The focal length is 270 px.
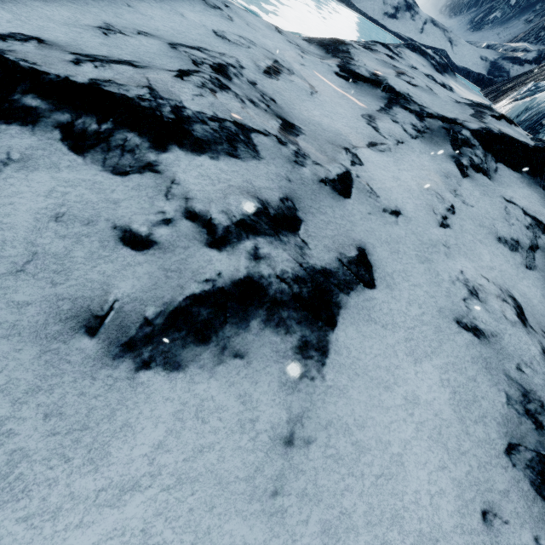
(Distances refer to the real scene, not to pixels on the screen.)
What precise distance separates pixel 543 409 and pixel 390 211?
2.88 meters

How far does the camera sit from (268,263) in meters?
2.52

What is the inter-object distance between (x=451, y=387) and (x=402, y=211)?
2616 millimetres

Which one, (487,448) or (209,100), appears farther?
(209,100)

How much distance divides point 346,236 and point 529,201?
20.3ft

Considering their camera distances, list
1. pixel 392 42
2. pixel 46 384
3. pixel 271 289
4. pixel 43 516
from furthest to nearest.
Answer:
pixel 392 42, pixel 271 289, pixel 46 384, pixel 43 516

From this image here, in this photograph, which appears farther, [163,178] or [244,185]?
[244,185]

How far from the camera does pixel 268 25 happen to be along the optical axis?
27.8 ft

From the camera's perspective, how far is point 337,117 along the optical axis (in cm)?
578

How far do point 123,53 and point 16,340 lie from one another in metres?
3.70

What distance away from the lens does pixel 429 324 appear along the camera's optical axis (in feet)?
10.4

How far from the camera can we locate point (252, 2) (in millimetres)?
12344

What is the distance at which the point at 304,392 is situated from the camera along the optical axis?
2148mm

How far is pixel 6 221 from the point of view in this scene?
1844 millimetres

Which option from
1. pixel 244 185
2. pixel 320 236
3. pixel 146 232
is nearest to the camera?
pixel 146 232

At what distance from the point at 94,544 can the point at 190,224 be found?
2.02 metres

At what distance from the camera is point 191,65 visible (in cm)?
392

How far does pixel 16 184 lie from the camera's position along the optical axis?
2.01 m

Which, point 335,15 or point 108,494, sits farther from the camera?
point 335,15

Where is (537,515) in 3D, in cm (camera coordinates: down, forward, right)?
(195, 219, 213)

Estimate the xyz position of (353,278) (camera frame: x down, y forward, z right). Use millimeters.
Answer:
(62, 3039, 907)

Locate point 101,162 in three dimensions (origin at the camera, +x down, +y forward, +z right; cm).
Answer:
(-94, 233, -146)

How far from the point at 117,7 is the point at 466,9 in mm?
65914
